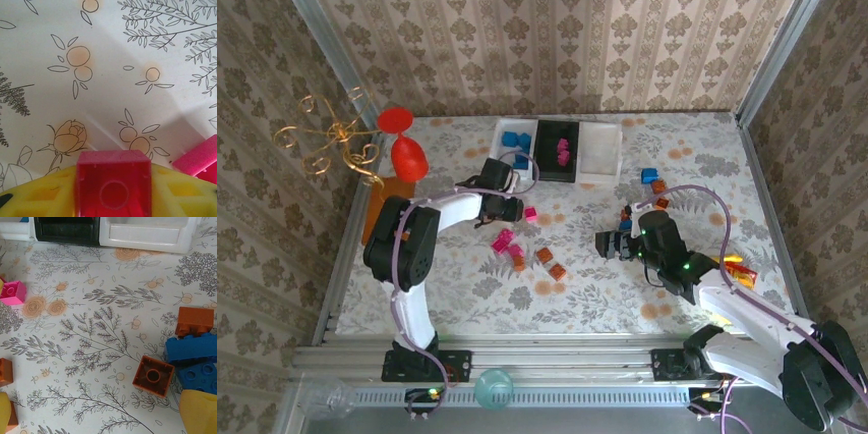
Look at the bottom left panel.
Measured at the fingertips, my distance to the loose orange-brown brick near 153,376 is 0.109 m.
